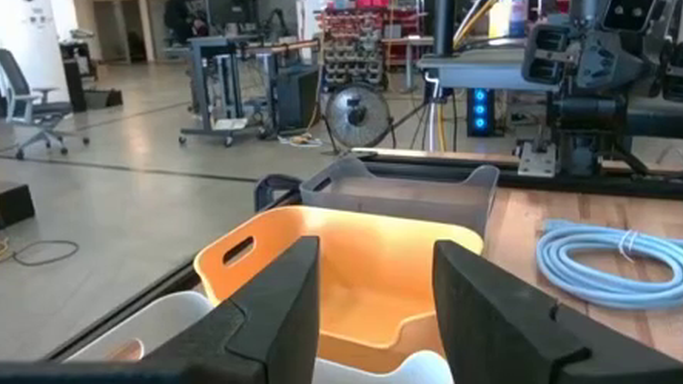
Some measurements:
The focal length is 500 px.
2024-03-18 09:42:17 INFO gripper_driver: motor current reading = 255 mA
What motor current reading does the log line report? 255 mA
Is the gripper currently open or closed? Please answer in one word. Open
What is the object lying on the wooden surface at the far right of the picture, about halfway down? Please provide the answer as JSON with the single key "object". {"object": "coiled cable"}
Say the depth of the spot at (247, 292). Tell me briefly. Roughly 0.08 m from the viewpoint.
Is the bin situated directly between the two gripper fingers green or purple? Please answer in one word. Orange
